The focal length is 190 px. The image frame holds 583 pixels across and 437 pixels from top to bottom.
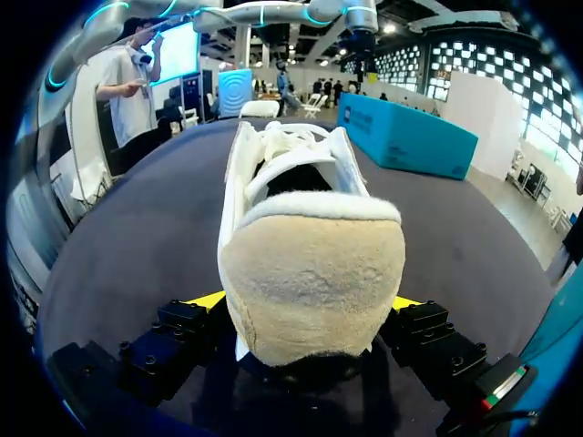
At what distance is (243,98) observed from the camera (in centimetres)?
258.1

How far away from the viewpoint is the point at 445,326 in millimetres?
55

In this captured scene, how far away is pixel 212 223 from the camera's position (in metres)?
0.207

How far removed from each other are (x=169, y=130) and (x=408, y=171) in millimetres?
3612

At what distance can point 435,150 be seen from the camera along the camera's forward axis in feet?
1.103

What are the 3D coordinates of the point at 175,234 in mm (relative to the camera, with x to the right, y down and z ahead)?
(-151, 12, 188)

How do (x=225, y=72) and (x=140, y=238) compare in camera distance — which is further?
(x=225, y=72)

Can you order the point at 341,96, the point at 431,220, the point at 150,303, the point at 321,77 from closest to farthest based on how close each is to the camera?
the point at 150,303 → the point at 431,220 → the point at 341,96 → the point at 321,77

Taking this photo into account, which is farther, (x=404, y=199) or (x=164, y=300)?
(x=404, y=199)

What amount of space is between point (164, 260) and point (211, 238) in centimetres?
6.0

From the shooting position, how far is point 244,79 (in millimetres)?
2323

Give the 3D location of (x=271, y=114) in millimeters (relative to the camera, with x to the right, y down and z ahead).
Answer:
(-295, -970, 1479)

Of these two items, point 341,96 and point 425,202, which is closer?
point 425,202

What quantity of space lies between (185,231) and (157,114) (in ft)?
12.791

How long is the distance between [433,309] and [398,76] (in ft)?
25.024

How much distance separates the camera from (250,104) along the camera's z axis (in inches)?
59.47

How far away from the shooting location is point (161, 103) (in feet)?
8.294

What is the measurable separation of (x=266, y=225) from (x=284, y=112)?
3.945m

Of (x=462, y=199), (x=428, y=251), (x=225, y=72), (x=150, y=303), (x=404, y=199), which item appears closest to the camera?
(x=150, y=303)

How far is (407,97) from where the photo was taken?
483.0 centimetres

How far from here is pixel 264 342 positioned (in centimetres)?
4.9

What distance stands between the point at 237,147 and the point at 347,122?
1.725ft

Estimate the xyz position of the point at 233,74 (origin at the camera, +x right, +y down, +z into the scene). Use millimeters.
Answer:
(-1122, -2376, 2195)
